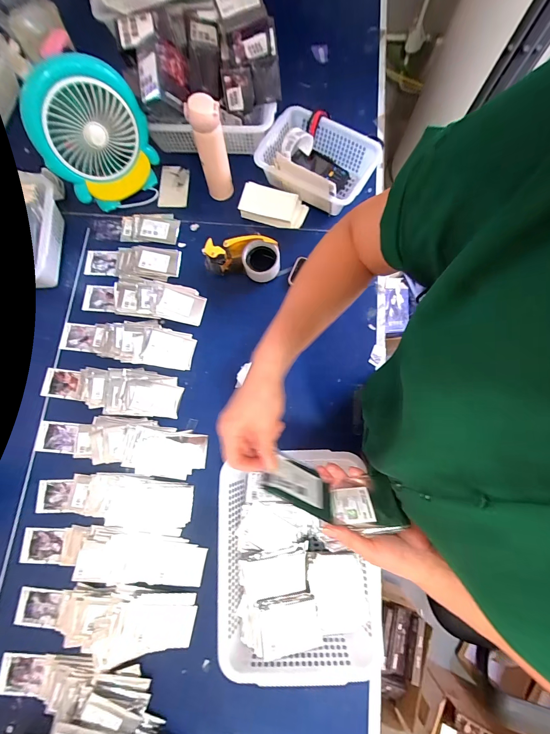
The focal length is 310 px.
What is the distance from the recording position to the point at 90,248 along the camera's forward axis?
79.2 centimetres

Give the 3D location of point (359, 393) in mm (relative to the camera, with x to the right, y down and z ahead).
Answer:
(188, 59, 685)

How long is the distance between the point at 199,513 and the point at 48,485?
337mm

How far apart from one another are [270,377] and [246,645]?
52.2 centimetres

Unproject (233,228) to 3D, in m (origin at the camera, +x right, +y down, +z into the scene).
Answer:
(-0.108, -0.362, 0.804)

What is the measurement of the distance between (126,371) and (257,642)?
1.915 feet

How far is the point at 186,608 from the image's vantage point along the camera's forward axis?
1.976 ft

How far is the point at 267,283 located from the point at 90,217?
52.0cm

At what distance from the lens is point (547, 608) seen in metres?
0.18

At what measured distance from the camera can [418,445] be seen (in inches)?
10.40

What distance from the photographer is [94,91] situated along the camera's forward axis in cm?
63.2

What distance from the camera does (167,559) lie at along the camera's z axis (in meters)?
0.62

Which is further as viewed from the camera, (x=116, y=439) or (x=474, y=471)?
(x=116, y=439)

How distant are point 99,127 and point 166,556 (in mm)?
917

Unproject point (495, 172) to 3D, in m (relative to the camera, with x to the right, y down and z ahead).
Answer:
(0.138, -0.121, 0.192)

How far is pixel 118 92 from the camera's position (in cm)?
66.0

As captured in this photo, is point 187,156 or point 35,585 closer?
point 35,585

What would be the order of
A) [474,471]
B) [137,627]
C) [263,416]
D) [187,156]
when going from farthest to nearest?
1. [187,156]
2. [137,627]
3. [263,416]
4. [474,471]

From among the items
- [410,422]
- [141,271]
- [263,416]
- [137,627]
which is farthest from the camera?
[141,271]

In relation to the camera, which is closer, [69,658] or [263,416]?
[263,416]

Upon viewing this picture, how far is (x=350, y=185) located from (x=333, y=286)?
620 mm

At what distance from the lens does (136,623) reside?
0.57 meters

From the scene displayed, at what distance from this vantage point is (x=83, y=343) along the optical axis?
73.5cm
